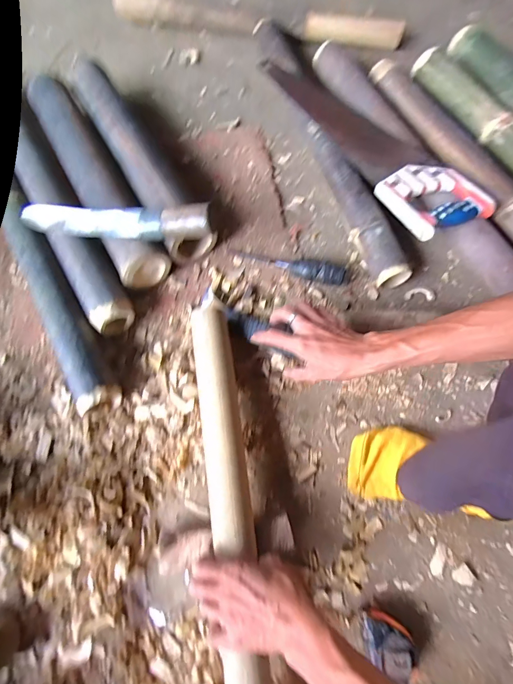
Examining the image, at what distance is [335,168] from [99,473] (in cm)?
59.0

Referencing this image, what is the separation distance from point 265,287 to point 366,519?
0.365m

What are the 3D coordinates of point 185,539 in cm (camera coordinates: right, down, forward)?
(-8.6, 24.0, 42.5)

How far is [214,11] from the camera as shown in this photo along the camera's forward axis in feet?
2.444

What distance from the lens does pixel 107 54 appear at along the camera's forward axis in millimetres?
794

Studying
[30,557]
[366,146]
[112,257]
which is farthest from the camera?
[366,146]

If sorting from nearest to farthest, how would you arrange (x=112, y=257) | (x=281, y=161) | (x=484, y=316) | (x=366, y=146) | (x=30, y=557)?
(x=484, y=316) < (x=30, y=557) < (x=112, y=257) < (x=366, y=146) < (x=281, y=161)

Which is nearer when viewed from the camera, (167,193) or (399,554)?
(399,554)

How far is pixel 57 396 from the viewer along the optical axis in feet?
1.640

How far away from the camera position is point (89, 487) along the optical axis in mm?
435

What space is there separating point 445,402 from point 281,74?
65.7 cm

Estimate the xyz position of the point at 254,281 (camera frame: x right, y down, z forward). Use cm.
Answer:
(-0.3, -10.0, 57.6)

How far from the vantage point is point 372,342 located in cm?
40.4

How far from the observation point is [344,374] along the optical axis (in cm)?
41.3

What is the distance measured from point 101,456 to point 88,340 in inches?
6.27

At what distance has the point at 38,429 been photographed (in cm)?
47.7

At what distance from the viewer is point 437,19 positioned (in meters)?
0.790

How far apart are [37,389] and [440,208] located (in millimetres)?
654

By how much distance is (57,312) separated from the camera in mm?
481

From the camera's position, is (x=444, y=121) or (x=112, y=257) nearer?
(x=112, y=257)

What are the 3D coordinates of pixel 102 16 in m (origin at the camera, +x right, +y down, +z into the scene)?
(-0.354, -0.749, 0.804)

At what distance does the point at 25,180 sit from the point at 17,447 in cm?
43.4

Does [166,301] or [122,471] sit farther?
[166,301]
